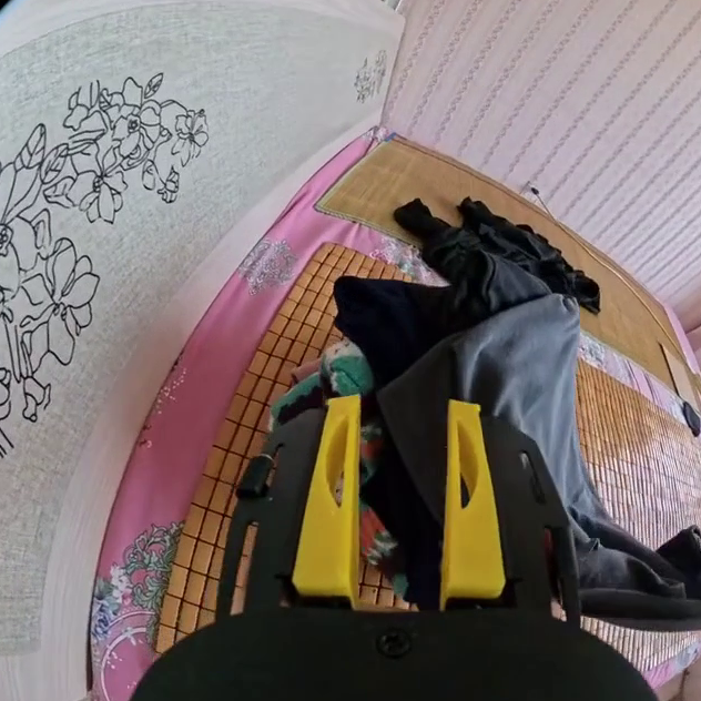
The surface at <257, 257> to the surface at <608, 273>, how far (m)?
1.681

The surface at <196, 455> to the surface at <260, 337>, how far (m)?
0.219

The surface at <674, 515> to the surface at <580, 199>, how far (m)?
1.632

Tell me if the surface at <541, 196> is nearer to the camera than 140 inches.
yep

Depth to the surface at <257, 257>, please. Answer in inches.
24.5

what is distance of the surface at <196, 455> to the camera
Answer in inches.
15.8

